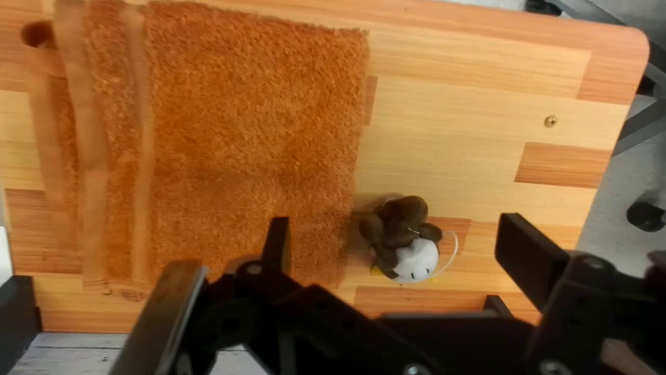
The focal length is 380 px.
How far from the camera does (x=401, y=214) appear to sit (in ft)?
0.80

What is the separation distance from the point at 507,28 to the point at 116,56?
0.22 meters

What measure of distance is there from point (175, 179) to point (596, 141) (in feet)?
0.91

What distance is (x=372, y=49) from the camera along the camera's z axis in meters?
0.23

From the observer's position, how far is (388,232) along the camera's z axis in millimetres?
245

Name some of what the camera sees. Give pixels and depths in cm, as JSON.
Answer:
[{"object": "counter", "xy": [468, 120], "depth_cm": 24.8}, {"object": "brown-and-white plush toy", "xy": [400, 224], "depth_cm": 24.2}, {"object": "folded orange cloth", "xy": [234, 130], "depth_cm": 22.6}]

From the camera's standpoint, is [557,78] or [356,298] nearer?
[557,78]

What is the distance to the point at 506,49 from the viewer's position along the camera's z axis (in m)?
0.23

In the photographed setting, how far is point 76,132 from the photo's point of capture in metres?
0.22

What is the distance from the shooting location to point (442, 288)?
0.949 ft

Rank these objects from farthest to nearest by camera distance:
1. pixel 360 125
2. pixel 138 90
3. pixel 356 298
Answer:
pixel 356 298
pixel 360 125
pixel 138 90

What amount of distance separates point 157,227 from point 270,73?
0.12 metres

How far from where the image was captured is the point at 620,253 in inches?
39.81

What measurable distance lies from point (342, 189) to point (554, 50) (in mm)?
158

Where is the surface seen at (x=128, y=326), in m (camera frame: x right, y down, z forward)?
(-0.142, 0.097, 0.267)

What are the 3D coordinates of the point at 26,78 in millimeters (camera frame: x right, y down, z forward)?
(-173, -62, 217)

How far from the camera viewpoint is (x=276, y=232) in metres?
0.14

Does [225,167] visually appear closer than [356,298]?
Yes
